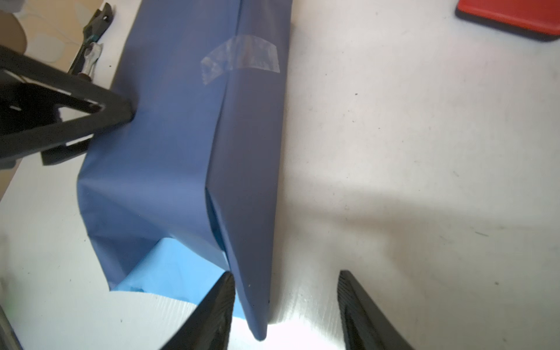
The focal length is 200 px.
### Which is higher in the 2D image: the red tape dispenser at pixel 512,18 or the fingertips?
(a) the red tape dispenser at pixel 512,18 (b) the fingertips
(a)

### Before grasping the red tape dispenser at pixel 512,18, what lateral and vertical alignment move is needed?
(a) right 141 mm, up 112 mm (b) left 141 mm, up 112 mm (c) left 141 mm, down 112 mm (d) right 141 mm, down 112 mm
(a)

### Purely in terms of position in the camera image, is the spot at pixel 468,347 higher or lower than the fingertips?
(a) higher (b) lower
(b)

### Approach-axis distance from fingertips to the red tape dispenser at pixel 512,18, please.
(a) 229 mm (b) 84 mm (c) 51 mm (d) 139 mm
(b)

